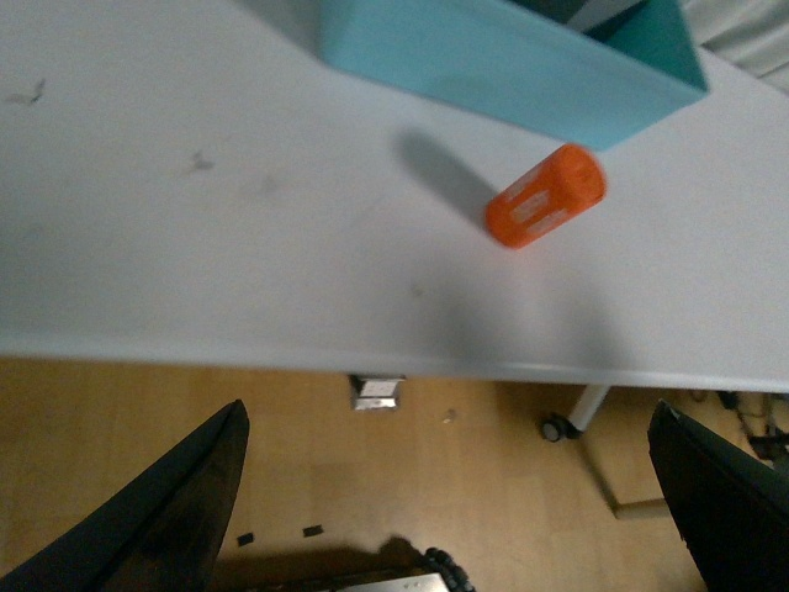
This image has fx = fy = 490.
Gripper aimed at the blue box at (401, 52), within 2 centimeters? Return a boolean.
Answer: False
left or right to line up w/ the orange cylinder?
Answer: Right.
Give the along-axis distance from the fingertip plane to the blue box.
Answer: Roughly 31 centimeters.
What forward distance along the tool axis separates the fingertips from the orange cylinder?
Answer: Roughly 23 centimeters.
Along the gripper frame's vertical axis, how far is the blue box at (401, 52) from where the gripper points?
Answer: 5 centimeters up.
